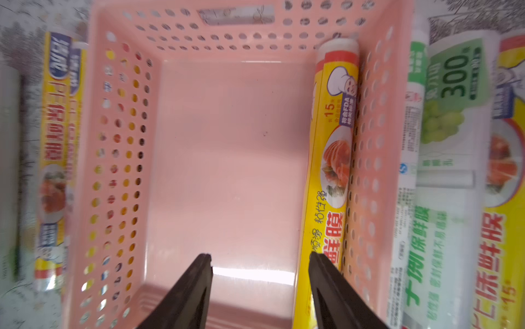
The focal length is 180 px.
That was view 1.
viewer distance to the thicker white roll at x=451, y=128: 14.6 cm
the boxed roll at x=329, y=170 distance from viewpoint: 16.6 cm
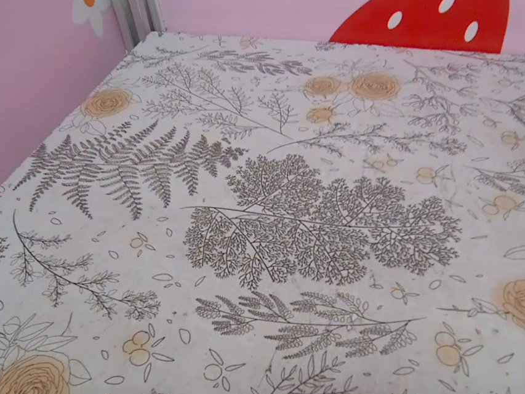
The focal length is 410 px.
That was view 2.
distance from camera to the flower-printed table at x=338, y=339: 17.8 cm
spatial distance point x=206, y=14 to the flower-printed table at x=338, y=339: 37.1 cm
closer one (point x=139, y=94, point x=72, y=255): Point x=72, y=255
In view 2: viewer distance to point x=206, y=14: 45.7 cm
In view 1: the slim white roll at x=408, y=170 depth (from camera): 15.0 cm
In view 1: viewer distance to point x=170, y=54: 22.2 cm
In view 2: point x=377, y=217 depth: 22.9 cm
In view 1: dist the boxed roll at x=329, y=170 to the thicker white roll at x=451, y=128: 9.7 cm
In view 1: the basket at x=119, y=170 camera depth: 20.0 cm
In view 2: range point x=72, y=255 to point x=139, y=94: 16.2 cm
